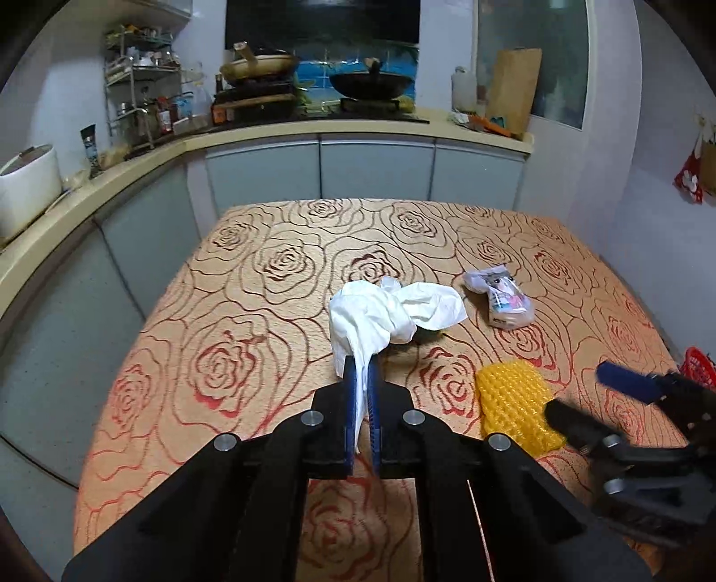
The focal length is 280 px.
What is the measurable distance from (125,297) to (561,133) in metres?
1.278

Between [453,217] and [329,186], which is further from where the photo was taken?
[329,186]

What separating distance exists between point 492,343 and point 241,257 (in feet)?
0.946

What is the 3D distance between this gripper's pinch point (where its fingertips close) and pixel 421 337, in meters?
0.108

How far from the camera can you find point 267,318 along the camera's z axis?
0.778 feet

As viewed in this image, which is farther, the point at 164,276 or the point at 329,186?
the point at 329,186

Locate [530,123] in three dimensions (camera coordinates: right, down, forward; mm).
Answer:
(634, -637, 710)

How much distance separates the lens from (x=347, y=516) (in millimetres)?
120

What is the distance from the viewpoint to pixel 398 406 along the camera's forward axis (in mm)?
80

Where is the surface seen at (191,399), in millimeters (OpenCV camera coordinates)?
(-125, 77, 170)

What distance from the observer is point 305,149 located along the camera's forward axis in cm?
73.0

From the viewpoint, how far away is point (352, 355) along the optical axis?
113mm

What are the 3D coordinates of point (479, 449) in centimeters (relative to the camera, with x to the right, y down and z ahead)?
(3.4, 4.3, 6.4)

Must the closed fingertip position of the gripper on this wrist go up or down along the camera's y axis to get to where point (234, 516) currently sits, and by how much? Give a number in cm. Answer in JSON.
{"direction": "down", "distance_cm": 1.7}

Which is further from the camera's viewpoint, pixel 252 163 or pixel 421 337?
pixel 252 163

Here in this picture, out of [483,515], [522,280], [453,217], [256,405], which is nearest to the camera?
[483,515]

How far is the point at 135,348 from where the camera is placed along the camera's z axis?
199 mm

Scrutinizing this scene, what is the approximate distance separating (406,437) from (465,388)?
0.138 meters

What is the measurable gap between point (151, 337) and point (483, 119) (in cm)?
111.5

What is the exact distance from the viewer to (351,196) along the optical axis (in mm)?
851

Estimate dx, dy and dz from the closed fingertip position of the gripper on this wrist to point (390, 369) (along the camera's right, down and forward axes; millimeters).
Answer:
(25, 19, 71)

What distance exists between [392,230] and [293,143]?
559 millimetres

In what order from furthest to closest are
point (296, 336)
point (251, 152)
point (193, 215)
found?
point (193, 215), point (251, 152), point (296, 336)

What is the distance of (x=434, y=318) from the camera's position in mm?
142

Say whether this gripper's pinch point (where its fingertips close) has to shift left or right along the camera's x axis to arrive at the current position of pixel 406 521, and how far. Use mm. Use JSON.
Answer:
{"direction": "right", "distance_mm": 28}

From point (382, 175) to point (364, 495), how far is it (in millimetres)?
851

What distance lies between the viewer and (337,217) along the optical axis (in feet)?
1.282
